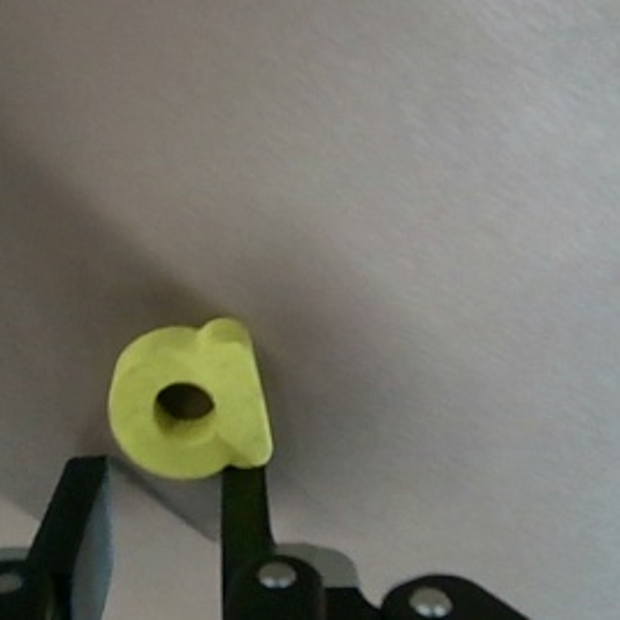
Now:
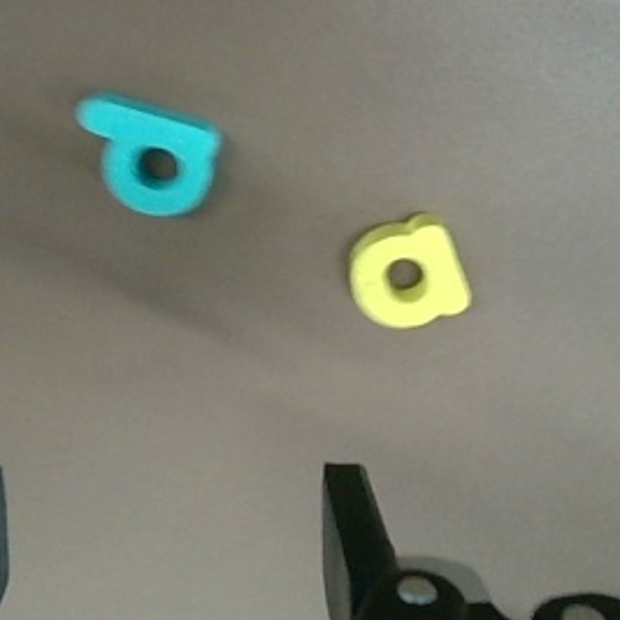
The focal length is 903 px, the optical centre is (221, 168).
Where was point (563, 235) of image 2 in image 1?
[379, 346]
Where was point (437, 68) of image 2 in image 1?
[268, 58]
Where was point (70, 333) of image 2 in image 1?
out of view
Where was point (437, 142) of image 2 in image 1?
[240, 168]
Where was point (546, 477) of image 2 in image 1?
out of view
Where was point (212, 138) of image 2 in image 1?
out of view
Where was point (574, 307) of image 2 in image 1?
[368, 448]
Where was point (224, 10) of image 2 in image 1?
out of view
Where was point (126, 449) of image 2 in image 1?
out of view
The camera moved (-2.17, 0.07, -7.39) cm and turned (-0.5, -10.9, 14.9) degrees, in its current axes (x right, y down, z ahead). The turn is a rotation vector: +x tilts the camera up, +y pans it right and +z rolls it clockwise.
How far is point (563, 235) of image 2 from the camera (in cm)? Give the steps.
Match in image 1: (379, 346)
Lens distortion: small
With the camera's turn undone = (379, 346) rotated by (0.5, 10.9, -14.9) degrees = (605, 276)
Shift in x = 605 − 563 = 42 px
Pixels from centre = 605 − 221 = 384 px
Depth = (focal length × move right − pixels from centre × move ahead) / shift = (903 × (-2.17) − 384 × (-7.39)) / 42 = (-1959.51 − (-2837.76)) / 42 = 878.25 / 42 = 20.9 cm
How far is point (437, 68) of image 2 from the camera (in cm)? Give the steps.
Match in image 1: (268, 58)
Lens distortion: small
With the camera's turn undone = (268, 58) rotated by (0.5, 10.9, -14.9) degrees = (410, 16)
Shift in y = 16 − 68 = -52 px
Pixels from centre = 16 − 168 = -152 px
Depth = (focal length × move down − pixels from centre × move ahead) / shift = (903 × 0.07 − (-152) × (-7.39)) / (-52) = (63.21 − 1123.28) / (-52) = -1060.07 / (-52) = 20.4 cm
